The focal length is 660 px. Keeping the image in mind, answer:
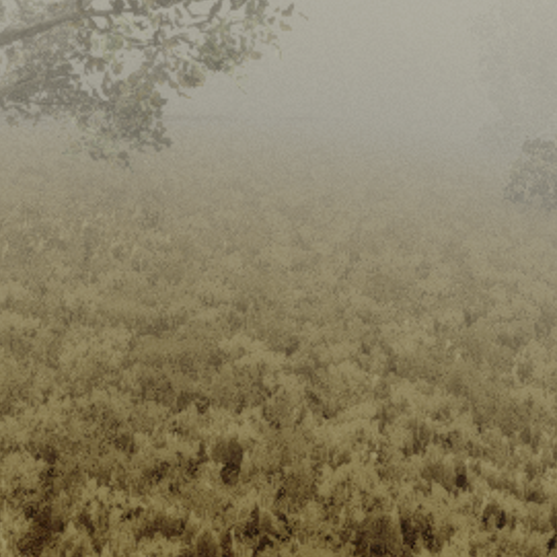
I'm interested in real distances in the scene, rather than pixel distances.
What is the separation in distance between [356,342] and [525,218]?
14.2 meters

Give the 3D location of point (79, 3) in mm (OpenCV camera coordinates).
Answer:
(-3193, -4424, 10096)

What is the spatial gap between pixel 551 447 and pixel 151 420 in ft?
14.5

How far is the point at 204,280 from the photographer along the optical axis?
38.1ft

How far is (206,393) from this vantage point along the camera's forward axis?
7.66 metres

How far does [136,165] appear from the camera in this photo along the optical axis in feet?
71.7

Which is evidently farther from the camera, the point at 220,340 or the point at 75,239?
the point at 75,239

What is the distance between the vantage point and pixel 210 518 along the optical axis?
18.9 ft

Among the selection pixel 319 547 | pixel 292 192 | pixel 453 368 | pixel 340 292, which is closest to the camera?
pixel 319 547

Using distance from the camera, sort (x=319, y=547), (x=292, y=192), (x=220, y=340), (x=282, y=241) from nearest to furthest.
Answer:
(x=319, y=547), (x=220, y=340), (x=282, y=241), (x=292, y=192)

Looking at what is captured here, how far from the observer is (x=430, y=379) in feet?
29.7

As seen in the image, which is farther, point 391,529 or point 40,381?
point 40,381

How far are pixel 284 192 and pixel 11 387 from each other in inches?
563

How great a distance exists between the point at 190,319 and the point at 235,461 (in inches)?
123

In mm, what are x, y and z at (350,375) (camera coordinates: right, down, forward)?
(847, 1065, 7878)

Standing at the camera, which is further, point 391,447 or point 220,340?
point 220,340

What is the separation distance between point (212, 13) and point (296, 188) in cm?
1040

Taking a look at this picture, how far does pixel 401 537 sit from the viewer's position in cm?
592

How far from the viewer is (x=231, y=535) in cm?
556

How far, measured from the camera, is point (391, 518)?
594 centimetres

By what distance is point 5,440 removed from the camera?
21.5ft
